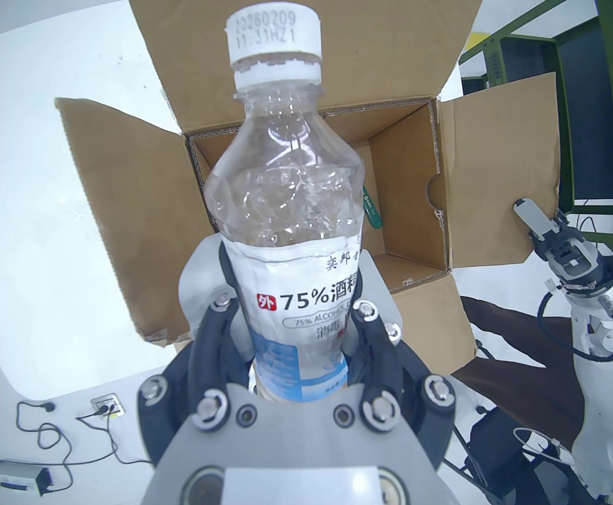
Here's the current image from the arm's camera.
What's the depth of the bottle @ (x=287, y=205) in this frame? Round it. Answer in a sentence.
The range from the camera to the bottle @ (x=287, y=205) is 3 in.

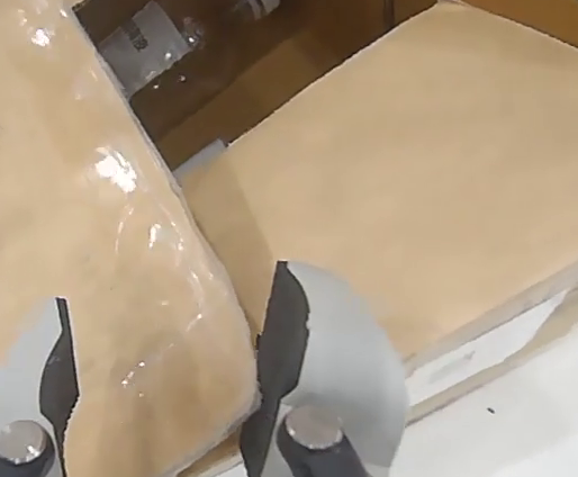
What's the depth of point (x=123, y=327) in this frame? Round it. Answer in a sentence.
The range from the camera to point (x=123, y=327) is 6 in.

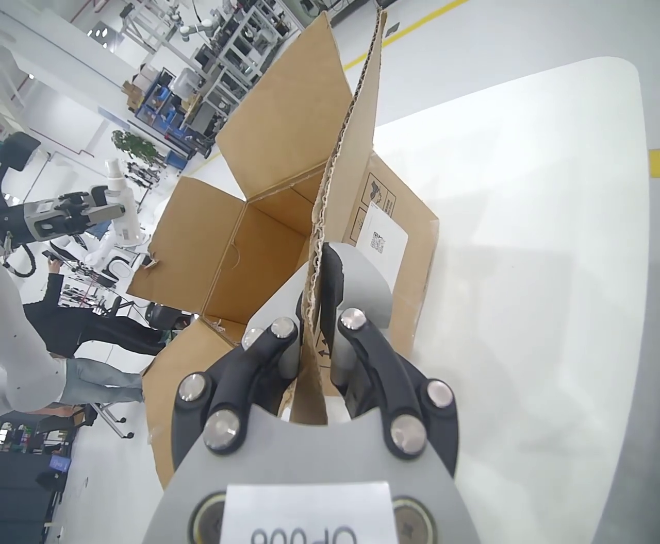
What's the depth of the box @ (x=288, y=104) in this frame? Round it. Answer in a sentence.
The range from the camera to the box @ (x=288, y=104) is 11 in.

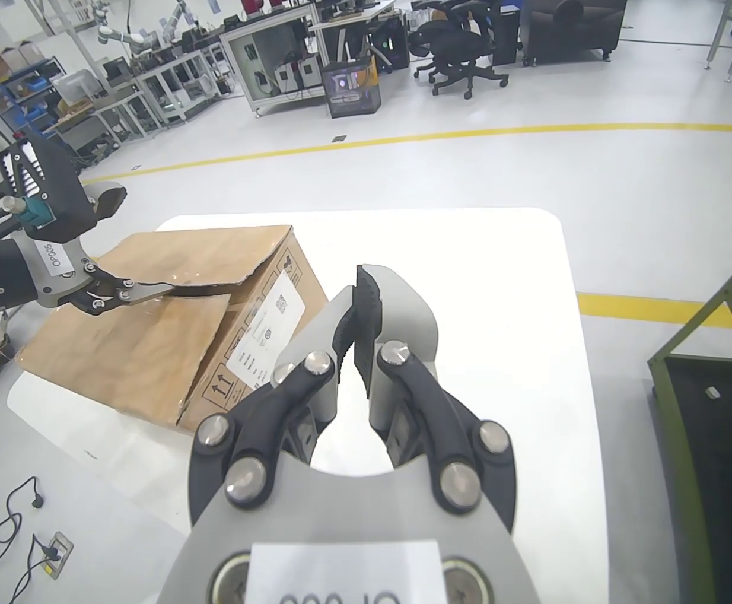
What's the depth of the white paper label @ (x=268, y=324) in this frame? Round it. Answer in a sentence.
The range from the camera to the white paper label @ (x=268, y=324) is 12 in.

